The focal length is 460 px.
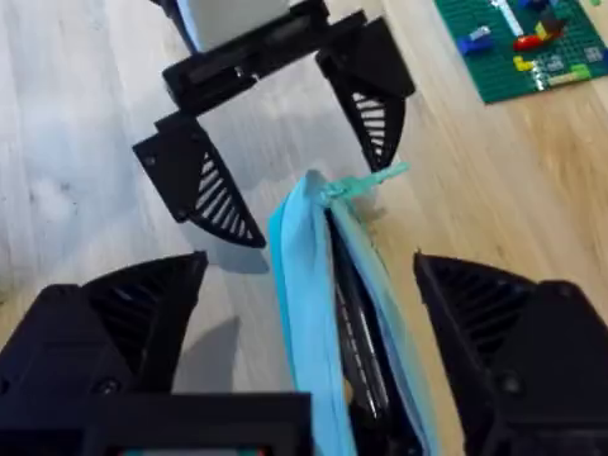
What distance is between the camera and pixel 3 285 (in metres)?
0.36

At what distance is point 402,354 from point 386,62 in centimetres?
17.6

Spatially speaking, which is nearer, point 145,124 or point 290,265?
point 290,265

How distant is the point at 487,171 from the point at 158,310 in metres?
0.37

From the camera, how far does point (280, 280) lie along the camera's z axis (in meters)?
0.36

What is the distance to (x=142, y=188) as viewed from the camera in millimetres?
397

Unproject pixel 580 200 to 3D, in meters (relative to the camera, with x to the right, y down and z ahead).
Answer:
(0.258, -0.025, 0.431)

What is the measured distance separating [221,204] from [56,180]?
7.58 inches

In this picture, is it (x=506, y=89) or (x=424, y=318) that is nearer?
(x=424, y=318)

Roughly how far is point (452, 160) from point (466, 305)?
30.9 cm

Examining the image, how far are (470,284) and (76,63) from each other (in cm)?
41.9

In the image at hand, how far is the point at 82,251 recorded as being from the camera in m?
0.38

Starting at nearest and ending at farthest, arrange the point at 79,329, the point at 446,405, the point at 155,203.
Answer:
the point at 79,329
the point at 446,405
the point at 155,203

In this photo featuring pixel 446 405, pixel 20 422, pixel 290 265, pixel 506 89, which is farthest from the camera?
pixel 506 89

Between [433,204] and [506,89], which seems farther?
[506,89]

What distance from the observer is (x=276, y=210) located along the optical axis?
15.25 inches

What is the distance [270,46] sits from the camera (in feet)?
0.83

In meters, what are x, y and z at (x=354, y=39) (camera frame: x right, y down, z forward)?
(0.030, -0.112, 0.273)

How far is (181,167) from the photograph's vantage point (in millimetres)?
268

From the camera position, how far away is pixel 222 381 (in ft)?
1.16

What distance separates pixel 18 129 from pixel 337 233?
0.30 metres

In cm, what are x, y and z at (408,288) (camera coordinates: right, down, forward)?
(8.7, 5.0, 38.9)

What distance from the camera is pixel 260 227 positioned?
1.296ft
